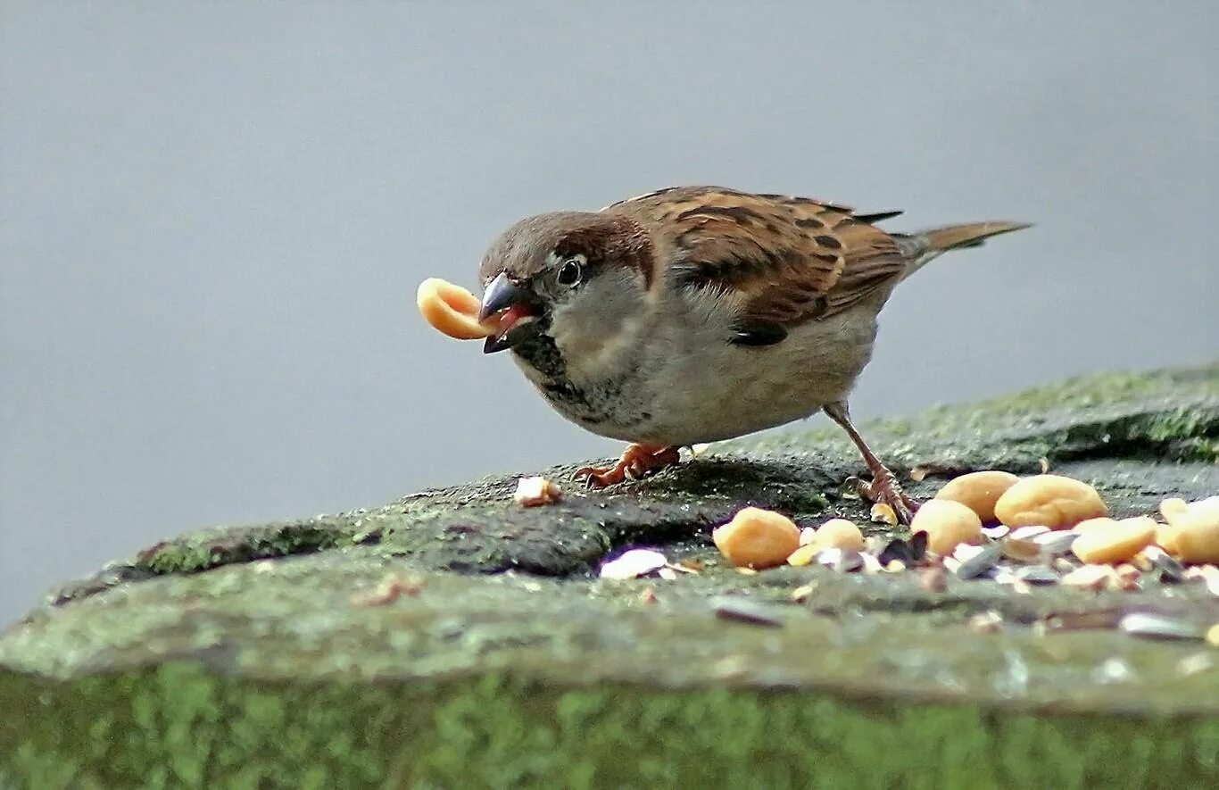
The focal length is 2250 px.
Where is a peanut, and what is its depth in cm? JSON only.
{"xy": [757, 537], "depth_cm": 41.3}
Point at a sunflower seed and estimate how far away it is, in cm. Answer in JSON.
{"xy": [1159, 627], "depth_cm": 34.2}
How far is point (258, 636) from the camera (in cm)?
33.9
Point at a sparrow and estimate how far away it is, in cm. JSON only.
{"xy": [703, 313], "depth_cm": 48.7}
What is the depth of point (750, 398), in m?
0.494
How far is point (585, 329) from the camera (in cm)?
47.1
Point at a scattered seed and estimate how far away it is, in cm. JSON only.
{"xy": [1049, 503], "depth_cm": 43.9}
